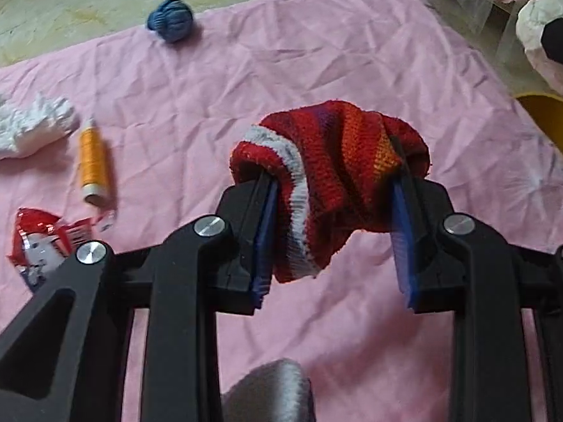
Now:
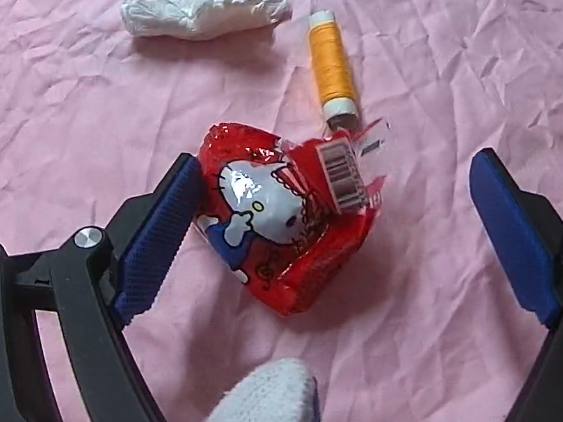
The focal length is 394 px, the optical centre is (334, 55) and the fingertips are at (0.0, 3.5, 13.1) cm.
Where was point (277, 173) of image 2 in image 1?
[54, 242]
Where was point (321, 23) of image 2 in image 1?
[84, 130]
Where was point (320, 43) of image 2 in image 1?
[82, 146]
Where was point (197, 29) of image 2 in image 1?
[19, 151]
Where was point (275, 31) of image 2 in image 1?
[69, 140]
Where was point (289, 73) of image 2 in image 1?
[75, 169]
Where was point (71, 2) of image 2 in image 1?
out of view
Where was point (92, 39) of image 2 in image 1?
out of view
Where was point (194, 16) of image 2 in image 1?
[14, 143]
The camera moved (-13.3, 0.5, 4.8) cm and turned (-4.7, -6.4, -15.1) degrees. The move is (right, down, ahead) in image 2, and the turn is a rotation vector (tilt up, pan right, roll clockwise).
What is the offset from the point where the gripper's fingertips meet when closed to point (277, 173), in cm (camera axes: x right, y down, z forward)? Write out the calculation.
In image 1: (54, 242)
Lens distortion: too large to triangulate
Depth by eye ≈ 11.2 cm
Right of the camera ≈ -1.7 cm
Down from the camera ≈ 3.5 cm
From the fingertips = (right, down, depth) - fingertips = (-1.7, 3.5, 11.2) - (0.0, 3.5, 13.1) = (-1.7, 0.0, -1.9) cm
Between the fingers? yes
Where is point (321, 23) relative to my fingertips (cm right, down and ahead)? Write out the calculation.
In image 1: (84, 130)
Lens distortion: too large to triangulate
Depth by eye ≈ 18.1 cm
Right of the camera = (x - centre x) * depth / focal length = (321 - 334) * 18.1 / 394 = -0.6 cm
Down from the camera = (y - centre y) * depth / focal length = (23 - 55) * 18.1 / 394 = -1.5 cm
From the fingertips = (right, down, depth) - fingertips = (-0.6, -1.5, 18.1) - (0.0, 3.5, 13.1) = (-0.6, -5.0, 5.0) cm
Between the fingers? no
